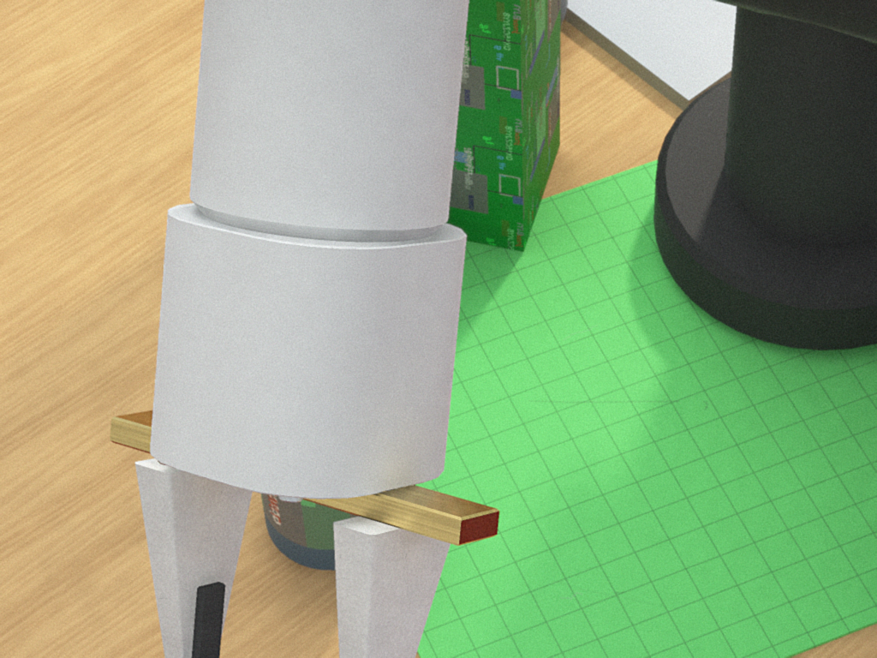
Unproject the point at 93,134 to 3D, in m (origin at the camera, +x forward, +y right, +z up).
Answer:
(1.171, -0.154, 0.087)

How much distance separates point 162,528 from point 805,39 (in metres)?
0.479

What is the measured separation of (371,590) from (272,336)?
57mm

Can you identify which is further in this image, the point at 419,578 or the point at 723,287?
the point at 723,287

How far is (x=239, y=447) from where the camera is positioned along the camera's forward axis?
531mm

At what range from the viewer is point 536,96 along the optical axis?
107.3 centimetres

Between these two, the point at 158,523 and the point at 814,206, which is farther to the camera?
the point at 814,206

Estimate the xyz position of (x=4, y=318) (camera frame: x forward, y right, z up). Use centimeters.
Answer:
(110.9, -18.3, 0.5)

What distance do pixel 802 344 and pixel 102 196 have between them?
312mm

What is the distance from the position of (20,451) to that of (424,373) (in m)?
0.550

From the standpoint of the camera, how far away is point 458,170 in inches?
42.80

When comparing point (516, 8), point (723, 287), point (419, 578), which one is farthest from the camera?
point (723, 287)

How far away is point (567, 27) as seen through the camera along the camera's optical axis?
47.28 inches

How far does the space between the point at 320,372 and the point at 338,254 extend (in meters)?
0.024

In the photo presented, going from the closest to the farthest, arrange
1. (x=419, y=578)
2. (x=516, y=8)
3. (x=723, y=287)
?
(x=419, y=578) < (x=516, y=8) < (x=723, y=287)

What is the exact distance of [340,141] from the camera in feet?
1.708

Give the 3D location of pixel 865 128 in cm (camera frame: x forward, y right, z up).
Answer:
(101.3, 16.5, 7.8)

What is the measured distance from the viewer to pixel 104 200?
1.147 meters

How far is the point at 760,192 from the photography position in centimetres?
106.0

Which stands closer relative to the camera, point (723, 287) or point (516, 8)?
point (516, 8)

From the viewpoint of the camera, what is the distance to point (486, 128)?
1.061 metres

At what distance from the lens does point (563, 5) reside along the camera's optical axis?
116.5 centimetres

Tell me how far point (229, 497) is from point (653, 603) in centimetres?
45.4
